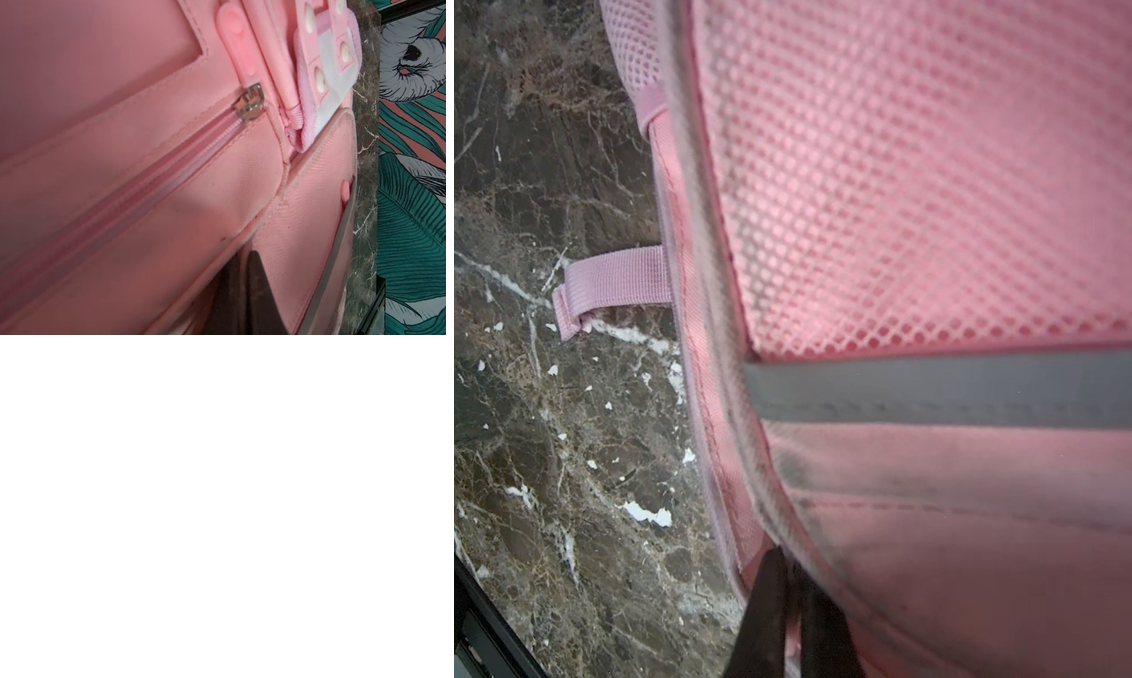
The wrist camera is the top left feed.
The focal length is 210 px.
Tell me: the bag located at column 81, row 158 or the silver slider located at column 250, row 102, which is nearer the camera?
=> bag
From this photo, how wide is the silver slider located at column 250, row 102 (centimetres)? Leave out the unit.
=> 1.1
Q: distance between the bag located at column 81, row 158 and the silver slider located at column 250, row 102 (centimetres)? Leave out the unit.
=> 6.1
